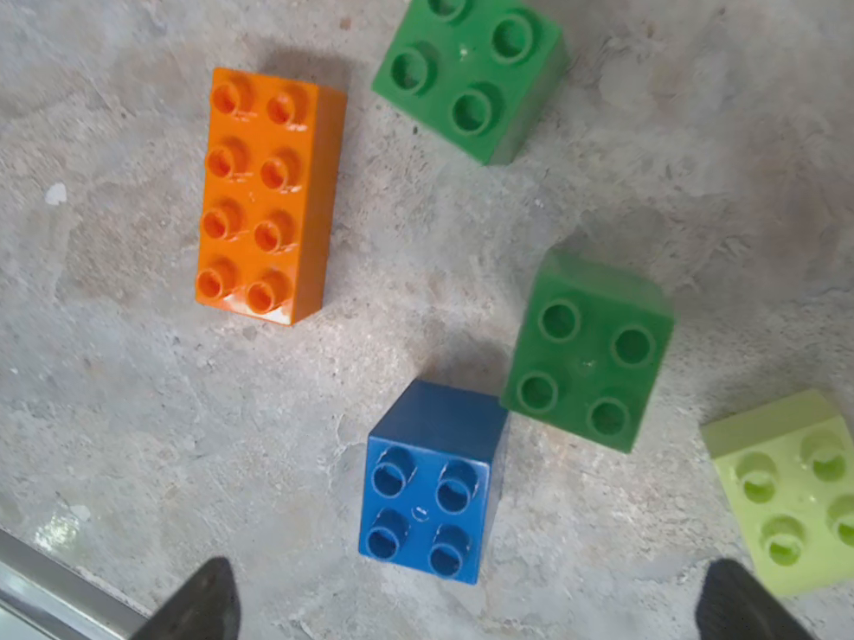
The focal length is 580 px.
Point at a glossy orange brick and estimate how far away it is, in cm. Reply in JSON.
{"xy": [278, 122], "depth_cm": 15.4}
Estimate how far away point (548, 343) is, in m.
0.131
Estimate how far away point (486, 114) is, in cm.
12.7
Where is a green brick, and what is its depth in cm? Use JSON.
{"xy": [473, 67], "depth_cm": 12.7}
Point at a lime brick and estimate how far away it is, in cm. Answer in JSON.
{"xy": [785, 453], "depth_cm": 14.3}
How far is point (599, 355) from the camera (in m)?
0.129
